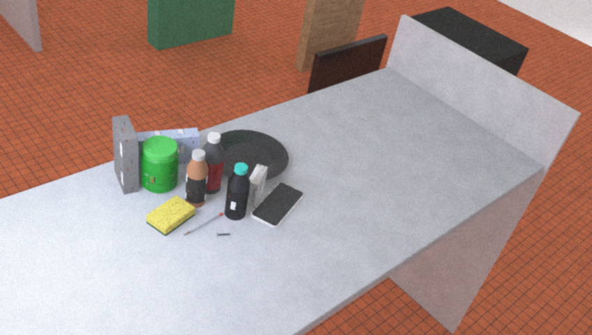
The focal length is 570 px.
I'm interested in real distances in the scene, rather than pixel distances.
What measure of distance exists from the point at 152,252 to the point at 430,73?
1.20 meters

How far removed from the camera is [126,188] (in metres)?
1.38

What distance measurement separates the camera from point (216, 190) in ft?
4.73

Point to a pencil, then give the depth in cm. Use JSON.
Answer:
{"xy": [204, 223], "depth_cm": 135.2}

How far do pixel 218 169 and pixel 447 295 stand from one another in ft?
4.29

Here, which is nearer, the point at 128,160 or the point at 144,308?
the point at 144,308

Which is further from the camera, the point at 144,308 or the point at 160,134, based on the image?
the point at 160,134

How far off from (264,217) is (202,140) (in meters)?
0.34

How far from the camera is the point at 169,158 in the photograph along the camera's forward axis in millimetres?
1353

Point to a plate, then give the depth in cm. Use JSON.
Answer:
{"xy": [253, 152], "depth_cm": 159.7}

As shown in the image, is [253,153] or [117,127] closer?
[117,127]

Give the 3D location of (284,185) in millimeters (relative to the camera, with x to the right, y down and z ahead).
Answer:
(-30, 49, 1503)

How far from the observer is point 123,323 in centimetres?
112.0

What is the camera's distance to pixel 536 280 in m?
2.67

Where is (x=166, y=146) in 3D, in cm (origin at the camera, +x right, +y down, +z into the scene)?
(-31.1, -5.1, 136.9)

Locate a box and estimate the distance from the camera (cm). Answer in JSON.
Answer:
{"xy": [257, 184], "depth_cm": 138.6}

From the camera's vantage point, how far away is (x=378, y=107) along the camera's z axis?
1898 mm

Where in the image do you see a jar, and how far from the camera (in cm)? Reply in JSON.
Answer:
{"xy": [159, 164], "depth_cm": 134.8}

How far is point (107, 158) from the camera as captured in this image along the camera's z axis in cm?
283.0

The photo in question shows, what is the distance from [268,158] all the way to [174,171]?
0.982 feet

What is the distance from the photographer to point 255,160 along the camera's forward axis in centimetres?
157.0
